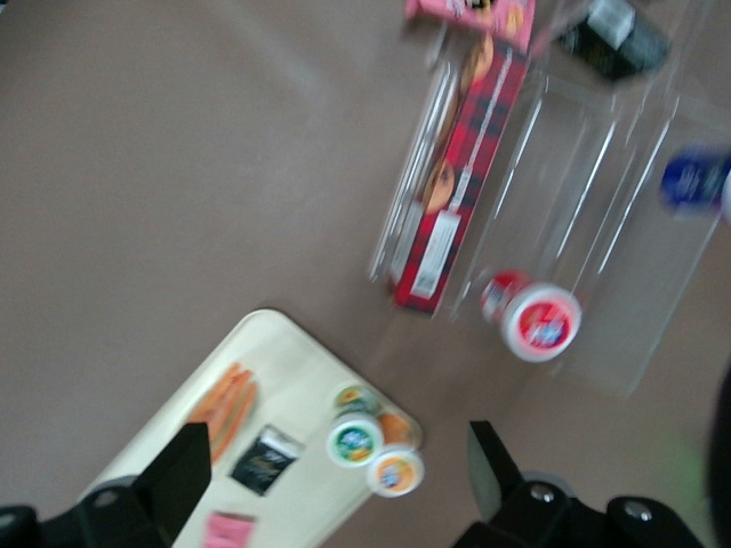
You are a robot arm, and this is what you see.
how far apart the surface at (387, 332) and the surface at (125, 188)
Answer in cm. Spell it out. thirty-three centimetres
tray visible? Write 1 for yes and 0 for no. 1
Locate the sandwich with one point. (225, 407)
